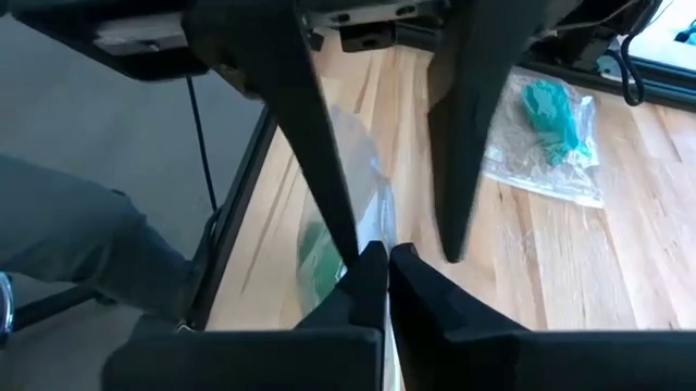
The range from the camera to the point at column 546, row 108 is 394 millimetres.
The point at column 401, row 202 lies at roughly 343 millimetres from the camera.
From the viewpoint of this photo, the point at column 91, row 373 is 852 millimetres away.
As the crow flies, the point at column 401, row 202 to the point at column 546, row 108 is 207 millimetres.
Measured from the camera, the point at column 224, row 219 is 305 millimetres away.
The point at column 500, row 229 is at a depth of 343 millimetres.
